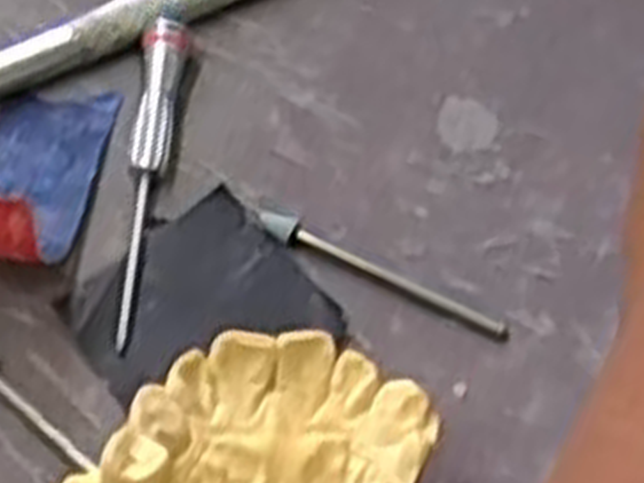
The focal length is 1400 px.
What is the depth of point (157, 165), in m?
0.228
